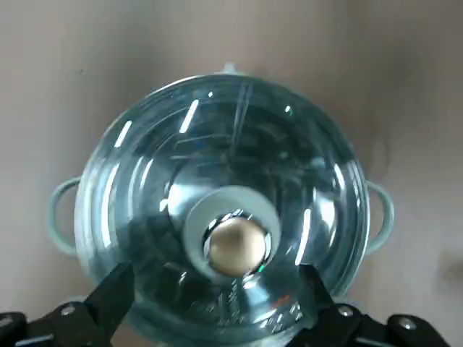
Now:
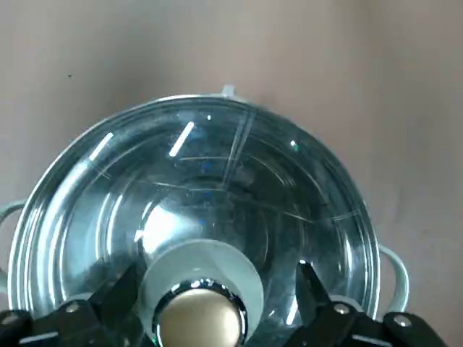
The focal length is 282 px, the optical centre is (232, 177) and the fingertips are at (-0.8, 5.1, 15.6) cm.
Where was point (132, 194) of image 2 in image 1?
[155, 169]
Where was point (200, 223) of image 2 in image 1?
[216, 184]
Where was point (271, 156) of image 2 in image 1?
[270, 120]
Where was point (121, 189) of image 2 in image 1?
[145, 166]
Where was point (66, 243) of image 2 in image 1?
[112, 209]
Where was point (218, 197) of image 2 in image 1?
[228, 162]
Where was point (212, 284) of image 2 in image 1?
[241, 213]
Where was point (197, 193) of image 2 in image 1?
[209, 161]
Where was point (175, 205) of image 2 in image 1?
[192, 174]
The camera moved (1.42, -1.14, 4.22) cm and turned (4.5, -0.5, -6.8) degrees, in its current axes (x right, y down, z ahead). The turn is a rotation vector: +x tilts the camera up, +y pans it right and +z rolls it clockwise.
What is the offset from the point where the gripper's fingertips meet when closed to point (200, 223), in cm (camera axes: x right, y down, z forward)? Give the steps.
Same point in image 1: (216, 184)
Lens distortion: small
Corrected for the turn = (216, 184) rotated by (-4.5, 0.5, 6.8) degrees = (216, 204)
Shift in y = 204 - 223 = -19 px
Pixels from centre = 204 - 177 = 27 px
Depth = (focal length * move down - pixels from centre * move ahead) / shift = (282 * (-1.14) - 27 * 4.22) / (-19) = (-321.48 - 113.94) / (-19) = -435.42 / (-19) = 22.9 cm
Right of the camera = (x - centre x) * depth / focal length = (200 - 232) * 22.9 / 282 = -2.6 cm
Down from the camera = (y - centre y) * depth / focal length = (223 - 177) * 22.9 / 282 = 3.7 cm
Offset = (right, down, depth) - fingertips = (-2.6, 3.7, 22.9) - (-0.8, 5.1, 15.6) = (-1.8, -1.4, 7.3) cm
If I closed now, would that point be between the fingertips? no
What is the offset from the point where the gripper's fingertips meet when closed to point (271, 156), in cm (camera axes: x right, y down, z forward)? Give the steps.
Same point in image 1: (270, 120)
Lens distortion: small
Corrected for the turn = (270, 120) rotated by (-4.5, 0.5, 6.8) degrees = (277, 148)
Shift in y = 148 - 156 = -8 px, too small to triangulate
Estimated depth ≈ 20.4 cm
Right of the camera = (x - centre x) * depth / focal length = (271 - 232) * 20.4 / 282 = 2.8 cm
Down from the camera = (y - centre y) * depth / focal length = (156 - 177) * 20.4 / 282 = -1.5 cm
Offset = (right, down, depth) - fingertips = (2.8, -1.5, 20.4) - (-0.8, 5.1, 15.6) = (3.6, -6.6, 4.8) cm
If I closed now, would that point be between the fingertips? no
